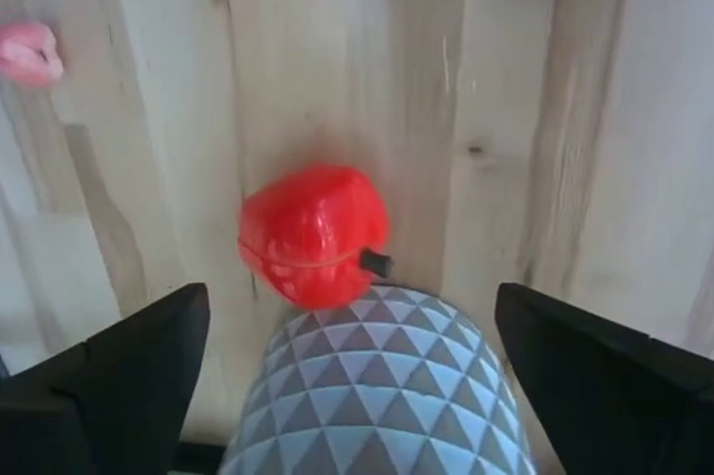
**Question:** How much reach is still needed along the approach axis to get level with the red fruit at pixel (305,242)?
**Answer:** Moving straight along its axis, the tool tip reaches the level of the red fruit at pixel (305,242) after 2.1 inches.

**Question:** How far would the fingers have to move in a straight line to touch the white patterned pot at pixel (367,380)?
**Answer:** The Euclidean distance from the gripper fingertips to the white patterned pot at pixel (367,380) is 2.5 inches.

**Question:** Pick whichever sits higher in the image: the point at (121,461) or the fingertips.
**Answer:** The fingertips are higher in the image.

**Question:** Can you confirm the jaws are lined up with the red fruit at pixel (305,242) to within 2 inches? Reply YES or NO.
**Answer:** YES.

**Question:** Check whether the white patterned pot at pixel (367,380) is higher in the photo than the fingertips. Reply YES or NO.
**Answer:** NO.

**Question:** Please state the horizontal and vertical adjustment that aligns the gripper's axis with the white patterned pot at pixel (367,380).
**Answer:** To line the gripper up with the white patterned pot at pixel (367,380) in its own frame, it should move 0.2 inches to the right and 2.1 inches down.

